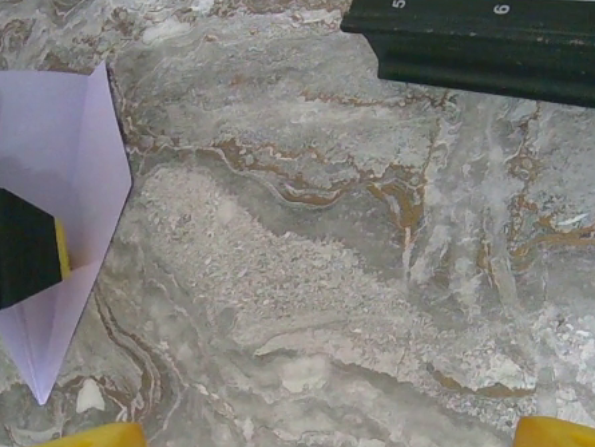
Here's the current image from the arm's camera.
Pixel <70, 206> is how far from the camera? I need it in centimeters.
33.3 cm.

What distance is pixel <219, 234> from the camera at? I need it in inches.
Roughly 10.6 in from the viewpoint.

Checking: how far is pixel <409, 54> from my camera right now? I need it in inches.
It's about 8.6 in away.

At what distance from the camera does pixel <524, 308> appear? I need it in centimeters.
18.8 cm from the camera.

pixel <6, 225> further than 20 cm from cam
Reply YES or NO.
YES

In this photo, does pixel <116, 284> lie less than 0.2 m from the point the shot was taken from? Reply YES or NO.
NO

